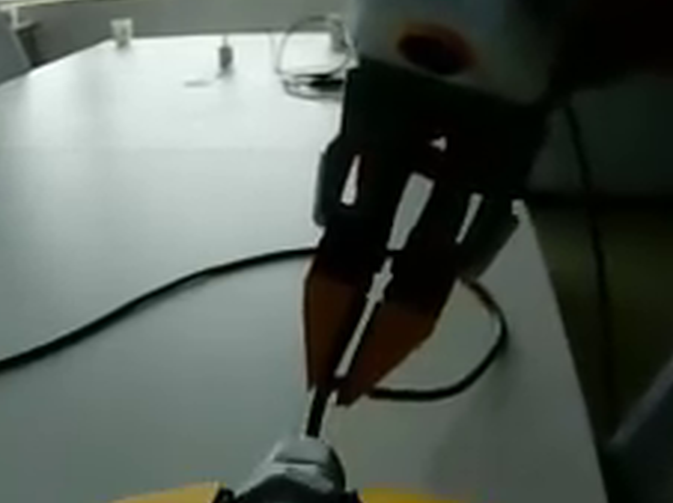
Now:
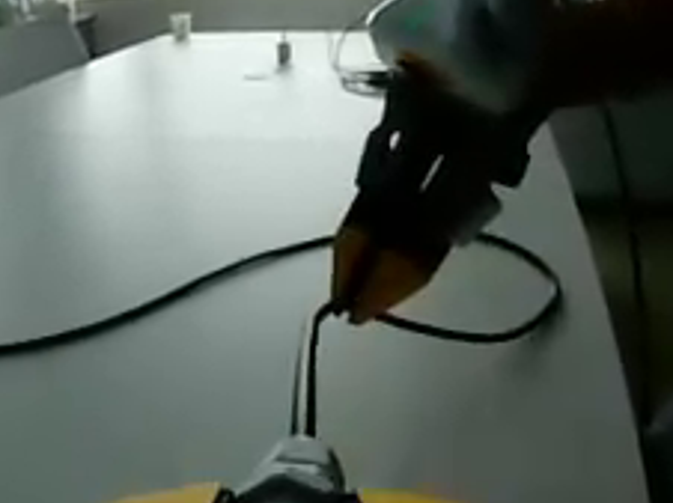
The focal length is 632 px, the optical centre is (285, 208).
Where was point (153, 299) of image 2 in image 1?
[94, 320]
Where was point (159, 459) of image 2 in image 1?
[107, 489]
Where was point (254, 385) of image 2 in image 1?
[201, 407]
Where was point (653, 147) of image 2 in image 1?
[602, 139]
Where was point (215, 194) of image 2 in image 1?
[158, 206]
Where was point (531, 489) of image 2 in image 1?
out of view
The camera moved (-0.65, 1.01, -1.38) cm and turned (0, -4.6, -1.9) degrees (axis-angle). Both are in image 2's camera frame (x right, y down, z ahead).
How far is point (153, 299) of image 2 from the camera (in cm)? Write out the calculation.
Same point in image 1: (94, 320)
Lens distortion: too large to triangulate
Depth ≈ 53.7 cm
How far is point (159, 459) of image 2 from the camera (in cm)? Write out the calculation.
Same point in image 1: (107, 489)
Lens distortion: too large to triangulate
Depth ≈ 36.0 cm
